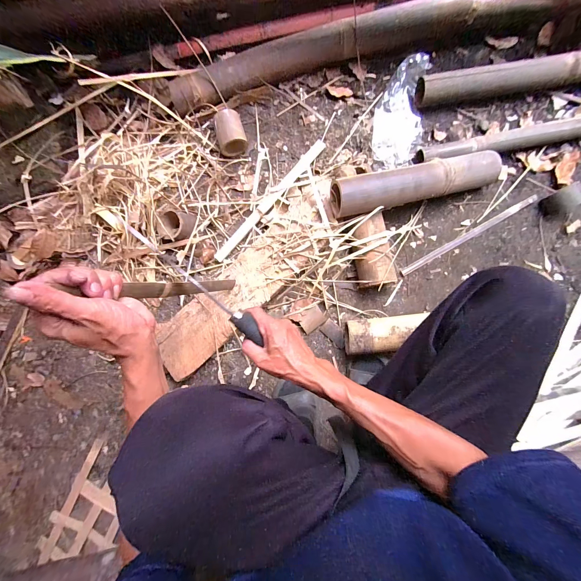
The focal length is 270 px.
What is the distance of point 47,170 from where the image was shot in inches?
25.69

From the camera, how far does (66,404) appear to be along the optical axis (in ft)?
2.169

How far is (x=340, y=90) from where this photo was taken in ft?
2.319

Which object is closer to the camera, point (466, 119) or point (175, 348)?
point (175, 348)

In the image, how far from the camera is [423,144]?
67.7cm

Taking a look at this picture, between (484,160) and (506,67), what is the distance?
0.939ft

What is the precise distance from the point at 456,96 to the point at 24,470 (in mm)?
1397

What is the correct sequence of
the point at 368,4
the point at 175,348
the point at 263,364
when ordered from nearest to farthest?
the point at 263,364 → the point at 175,348 → the point at 368,4

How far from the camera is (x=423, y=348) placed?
0.425 m

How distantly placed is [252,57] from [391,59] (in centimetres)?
35.8

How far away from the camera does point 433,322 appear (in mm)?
417

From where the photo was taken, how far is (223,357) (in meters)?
0.655

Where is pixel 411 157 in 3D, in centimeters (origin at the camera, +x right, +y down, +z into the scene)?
(30.1, -33.2, 67.7)

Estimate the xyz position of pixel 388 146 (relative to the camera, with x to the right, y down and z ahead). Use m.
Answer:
(0.244, -0.359, 0.679)

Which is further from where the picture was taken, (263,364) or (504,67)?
(504,67)

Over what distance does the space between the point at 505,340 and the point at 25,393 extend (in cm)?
100.0

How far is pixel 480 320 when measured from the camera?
357 mm

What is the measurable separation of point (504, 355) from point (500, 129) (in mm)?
660

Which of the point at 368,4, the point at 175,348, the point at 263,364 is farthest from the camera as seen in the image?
the point at 368,4

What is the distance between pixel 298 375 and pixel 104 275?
0.258 m

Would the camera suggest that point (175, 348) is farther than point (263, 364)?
Yes

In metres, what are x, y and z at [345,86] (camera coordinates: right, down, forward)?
(0.144, -0.531, 0.708)

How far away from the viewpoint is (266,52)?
63.9 cm
